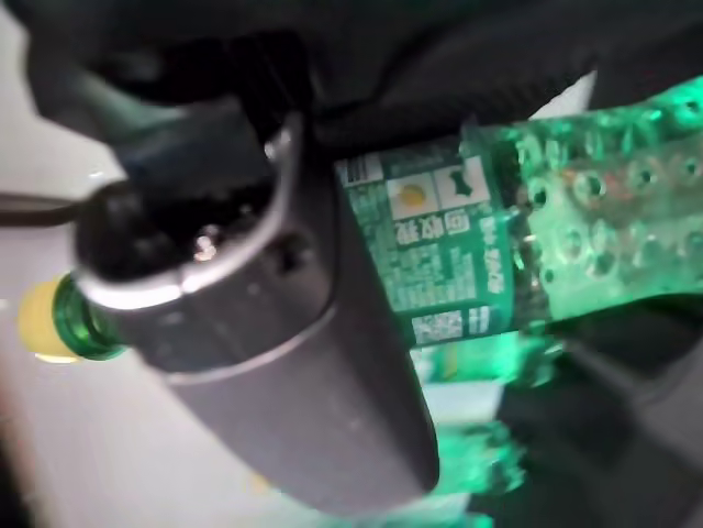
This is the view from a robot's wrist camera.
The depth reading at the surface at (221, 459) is 260 millimetres.
